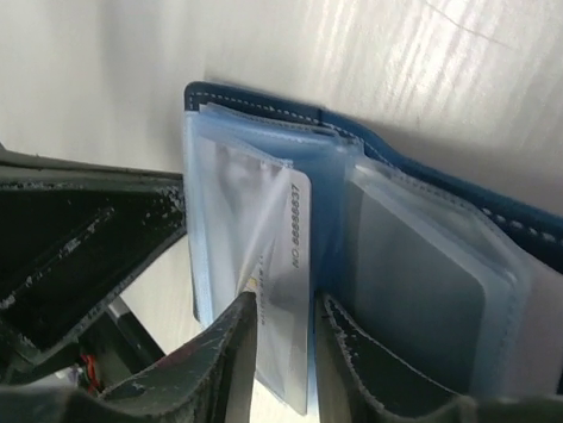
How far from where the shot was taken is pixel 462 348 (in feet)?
0.332

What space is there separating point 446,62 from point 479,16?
1.1 centimetres

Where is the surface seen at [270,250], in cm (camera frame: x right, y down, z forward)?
(-0.3, 1.2, 13.9)

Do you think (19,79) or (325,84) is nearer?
(325,84)

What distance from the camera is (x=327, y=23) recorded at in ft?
0.414

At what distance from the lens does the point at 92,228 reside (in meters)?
0.162

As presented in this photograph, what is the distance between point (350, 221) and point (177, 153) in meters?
0.098

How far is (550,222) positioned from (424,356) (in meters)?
0.043

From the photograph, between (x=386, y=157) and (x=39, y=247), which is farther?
(x=39, y=247)

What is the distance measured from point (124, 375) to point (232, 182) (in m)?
0.205

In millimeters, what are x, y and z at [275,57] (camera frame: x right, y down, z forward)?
(-2, -46, 143)

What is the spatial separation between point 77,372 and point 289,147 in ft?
0.980

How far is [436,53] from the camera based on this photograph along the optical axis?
0.106 meters

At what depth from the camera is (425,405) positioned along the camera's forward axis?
6.5cm

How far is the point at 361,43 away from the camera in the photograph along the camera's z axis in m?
0.120

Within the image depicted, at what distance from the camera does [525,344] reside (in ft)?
0.313

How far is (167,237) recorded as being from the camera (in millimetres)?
174

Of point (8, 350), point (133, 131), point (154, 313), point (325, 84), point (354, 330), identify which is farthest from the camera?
point (154, 313)

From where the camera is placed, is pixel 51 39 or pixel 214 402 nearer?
pixel 214 402

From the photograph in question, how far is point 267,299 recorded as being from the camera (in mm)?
147

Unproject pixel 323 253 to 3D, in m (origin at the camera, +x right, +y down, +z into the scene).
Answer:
(0.012, 0.012, 0.130)

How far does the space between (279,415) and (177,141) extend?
12.2 centimetres

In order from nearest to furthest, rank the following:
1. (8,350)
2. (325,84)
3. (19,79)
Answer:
(325,84) < (8,350) < (19,79)
